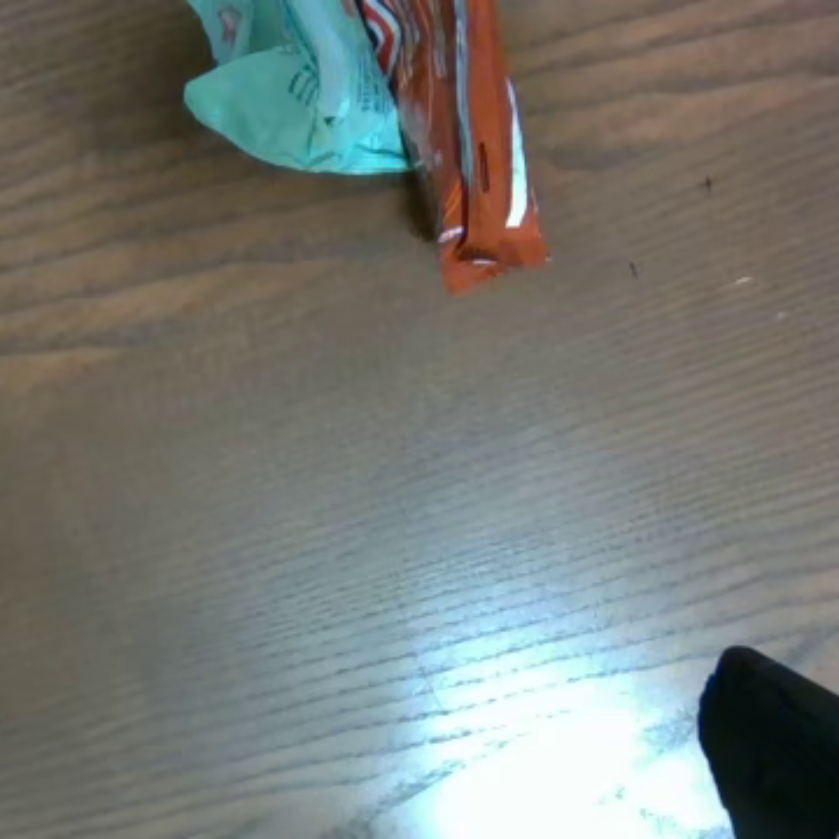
Check whether the end effector's approach axis comes within 0.04 meters of the teal packet @ (292, 96).

no

Find the gripper-frame vertical offset from the pointing axis to the orange bar wrapper @ (436, 38). In m, please.

It's 0.076 meters up.

Say whether the arm needs to shift left or right to align with the orange bar wrapper @ (436, 38).

Right for the orange bar wrapper @ (436, 38).

Work out how far the teal packet @ (292, 96) is from the camera's viewpoint. In m, please.

0.224 meters from the camera.

Along the approach direction, how far is the orange bar wrapper @ (436, 38) past the fingertips in m?

0.193 meters ahead.

